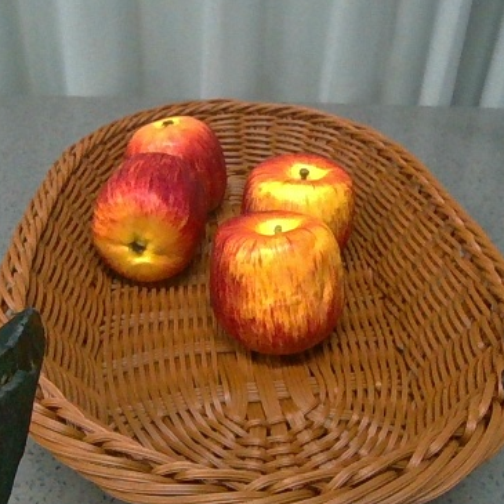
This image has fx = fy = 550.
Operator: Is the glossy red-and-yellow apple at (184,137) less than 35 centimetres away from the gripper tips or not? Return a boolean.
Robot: True
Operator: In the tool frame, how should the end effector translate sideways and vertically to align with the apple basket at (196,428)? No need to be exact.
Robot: 2 centimetres left, 14 centimetres down
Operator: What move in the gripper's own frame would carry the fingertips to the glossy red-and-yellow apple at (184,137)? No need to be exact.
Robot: 3 centimetres left, 8 centimetres down, 26 centimetres forward
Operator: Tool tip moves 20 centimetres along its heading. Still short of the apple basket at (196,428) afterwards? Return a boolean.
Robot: False
